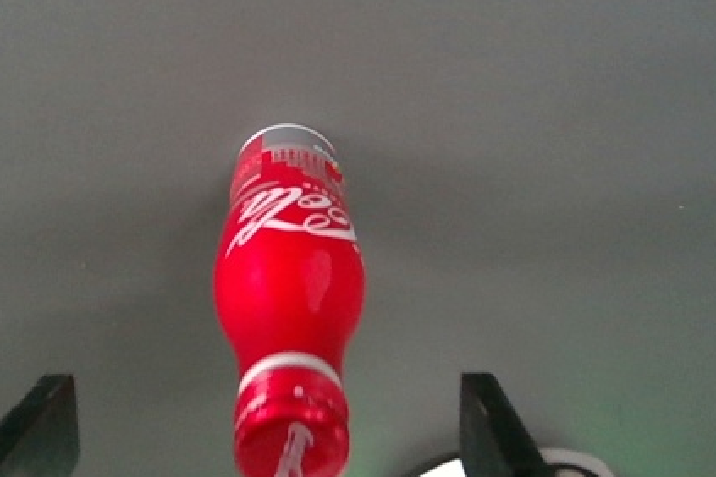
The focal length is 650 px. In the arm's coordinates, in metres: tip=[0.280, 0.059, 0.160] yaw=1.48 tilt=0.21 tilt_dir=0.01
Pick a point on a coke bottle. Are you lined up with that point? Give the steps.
Coke bottle: at (288, 266)
Spot straight below the gripper: (261, 385)
Offset right in the image ~ 0.007 m
Offset up in the image ~ 0.010 m
Image right, in the arm's axes = (cos(yaw), sin(yaw)) = (cos(1.48), sin(1.48)) = (0.091, 0.996)
Image up, in the arm's axes = (-sin(yaw), cos(yaw)) = (-0.996, 0.091)
Move = offset right * image right + offset up * image up = 0.007 * (0.091, 0.996) + 0.010 * (-0.996, 0.091) = (-0.009, 0.008) m
Goal = tip + move = (0.280, 0.059) + (-0.009, 0.008) = (0.271, 0.067) m
Distance to move = sqrt((-0.009)**2 + 0.008**2) = 0.012 m
Lined up (within 0.02 m)? 0.012 < 0.02, so yes
